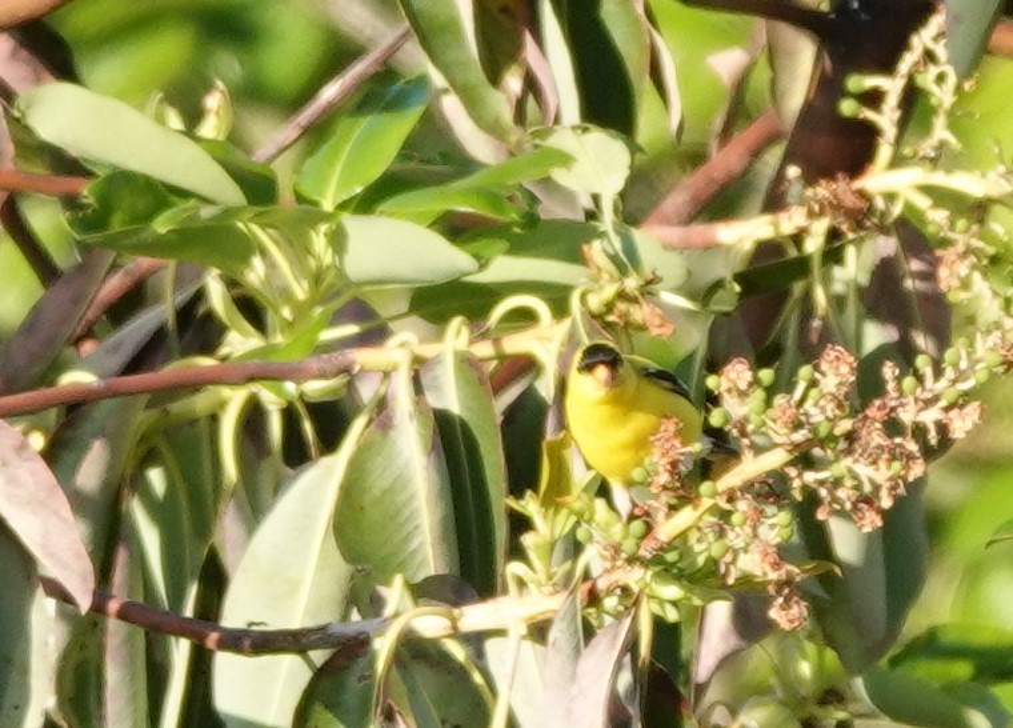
How far is the green leaf at pixel (472, 463) from me, looking through this camera in centimetres?
Answer: 106.1cm.
Measure how far the brown branch at pixel (220, 632) and the point at (45, 346) are from each other. Use centimetres.
Answer: 17.2cm.
What is the distance between the camera and the sunlit leaf at pixel (124, 139) in centimetres?
Answer: 100.5cm.
Quick one: the brown branch at pixel (220, 632) or the thin twig at pixel (332, 95), which is farther out from the camera?
Answer: The thin twig.
Does the elongated leaf at pixel (285, 591) fall at a range of less than 60cm from the camera? Answer yes or no.
Answer: No.
How far does the camera sit from the point at (212, 10) in centimetres?
Answer: 159.2cm.
The point at (880, 483) — depth in centimetres?
Answer: 95.5cm.
How far from the green leaf at pixel (472, 463) is the elongated leaf at pixel (285, 591) in centimetres?
Answer: 8.2cm.
